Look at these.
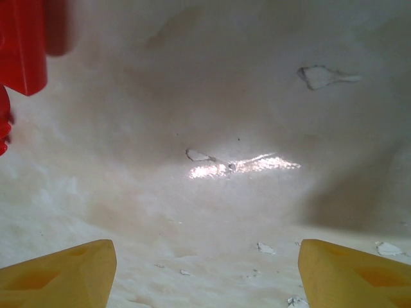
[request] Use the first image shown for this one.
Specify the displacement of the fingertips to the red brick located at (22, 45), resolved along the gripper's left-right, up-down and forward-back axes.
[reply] To get to the red brick located at (22, 45): 5.5 centimetres left, 7.0 centimetres up and 1.4 centimetres forward.
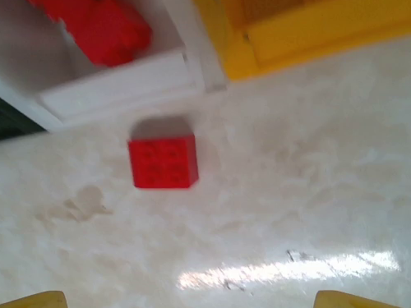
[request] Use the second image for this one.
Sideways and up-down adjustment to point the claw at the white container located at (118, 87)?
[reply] Correction is 3.7 centimetres left and 4.4 centimetres up.
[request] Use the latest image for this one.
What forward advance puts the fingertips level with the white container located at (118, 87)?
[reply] 10.9 centimetres or so.
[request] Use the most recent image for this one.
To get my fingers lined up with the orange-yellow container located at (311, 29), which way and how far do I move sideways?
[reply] Roughly 5.2 centimetres right for the orange-yellow container located at (311, 29).
